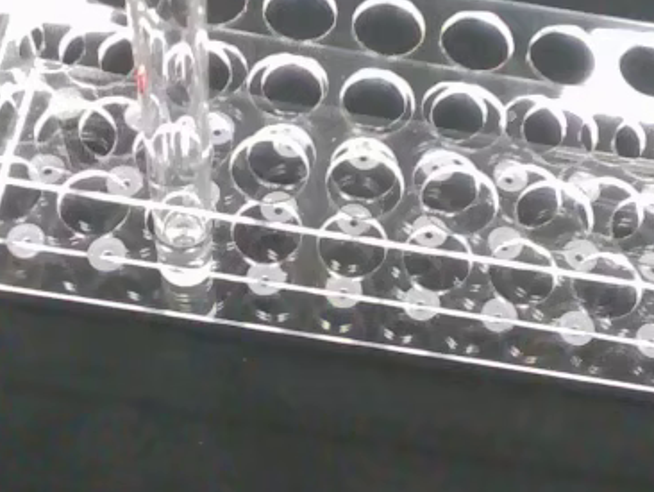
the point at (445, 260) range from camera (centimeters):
32.3
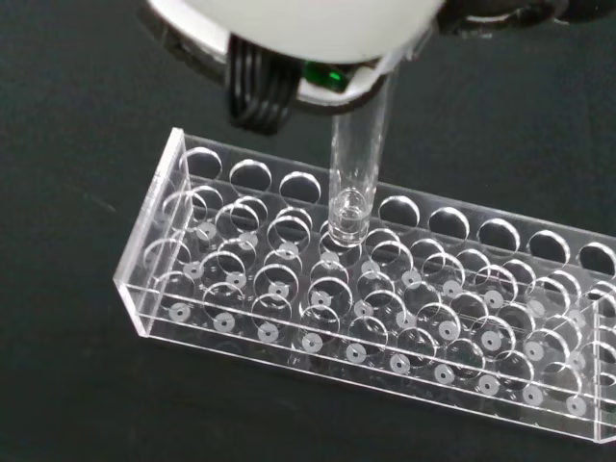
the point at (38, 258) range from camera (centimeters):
32.1
